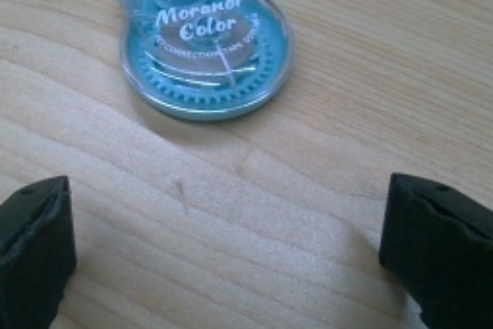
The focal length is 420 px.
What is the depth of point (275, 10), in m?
0.130
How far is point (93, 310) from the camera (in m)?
0.098
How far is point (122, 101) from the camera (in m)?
0.128
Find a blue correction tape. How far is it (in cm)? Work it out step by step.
Position in the image: (207, 51)
Endpoints: (124, 28), (289, 28)
Apparent size = 289 - 124 = 165 px
Real size ≈ 5.1 cm
Distance = focal length * real size / apparent size = 420 * 5.1 / 165 = 13.0 cm
